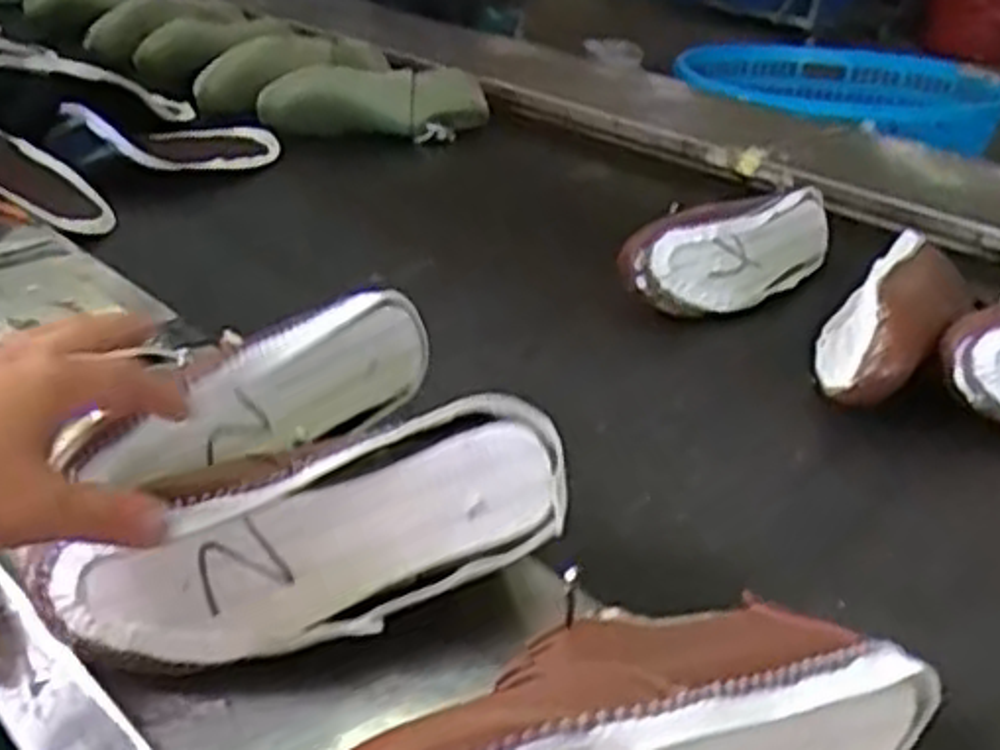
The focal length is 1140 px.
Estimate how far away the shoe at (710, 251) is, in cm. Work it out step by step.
Edge pixels: (621, 273), (829, 238)
Real size parallel to the image plane ≈ 17.8 cm
Size in pixels = √((829 - 621)² + (273 - 238)²) = 211 px
Depth = focal length · real size / size in pixels = 1140 · 17.8 / 211 = 96.2 cm
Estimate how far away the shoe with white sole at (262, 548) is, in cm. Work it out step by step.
Edge pixels: (52, 630), (564, 445)
Real size parallel to the image plane ≈ 26.1 cm
Size in pixels = √((564 - 52)² + (630 - 445)²) = 544 px
Depth = focal length · real size / size in pixels = 1140 · 26.1 / 544 = 54.7 cm
